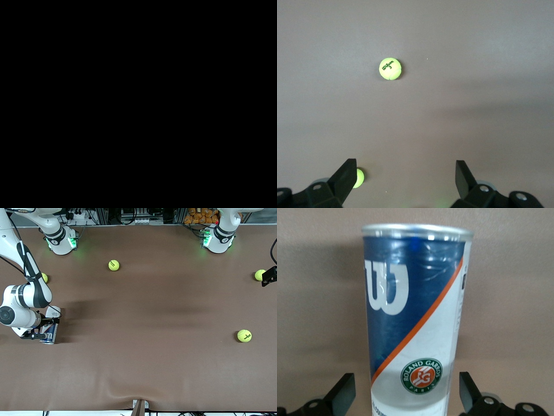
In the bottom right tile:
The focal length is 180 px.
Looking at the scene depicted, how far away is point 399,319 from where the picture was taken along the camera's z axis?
10.9cm

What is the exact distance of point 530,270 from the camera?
0.165 m

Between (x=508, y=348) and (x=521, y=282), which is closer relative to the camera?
(x=521, y=282)

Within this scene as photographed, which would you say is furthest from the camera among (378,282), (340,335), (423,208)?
(340,335)

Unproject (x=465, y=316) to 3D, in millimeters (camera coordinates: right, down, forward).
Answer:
(51, 4, 182)

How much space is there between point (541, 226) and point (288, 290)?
0.786ft

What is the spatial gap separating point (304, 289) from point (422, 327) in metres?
0.131

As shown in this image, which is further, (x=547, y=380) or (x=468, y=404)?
(x=547, y=380)

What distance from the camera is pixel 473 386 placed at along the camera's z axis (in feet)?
0.404

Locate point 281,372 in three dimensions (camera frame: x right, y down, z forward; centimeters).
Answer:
(-15.5, 7.0, 20.6)

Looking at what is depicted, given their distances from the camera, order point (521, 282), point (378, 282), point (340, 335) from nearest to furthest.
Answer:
point (378, 282)
point (521, 282)
point (340, 335)

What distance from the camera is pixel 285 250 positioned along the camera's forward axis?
159 millimetres

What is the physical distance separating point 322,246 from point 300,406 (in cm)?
19.9

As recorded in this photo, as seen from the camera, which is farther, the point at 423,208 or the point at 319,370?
the point at 319,370

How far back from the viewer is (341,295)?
0.571ft

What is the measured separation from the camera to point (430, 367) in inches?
4.77

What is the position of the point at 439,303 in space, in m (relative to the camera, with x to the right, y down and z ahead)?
(0.014, -0.005, 0.107)

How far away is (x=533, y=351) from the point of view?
0.196 metres

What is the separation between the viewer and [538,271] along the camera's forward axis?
16.5 cm

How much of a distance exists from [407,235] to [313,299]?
129 millimetres

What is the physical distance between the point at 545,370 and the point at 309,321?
0.270 metres

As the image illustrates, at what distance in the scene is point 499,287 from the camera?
17.1cm
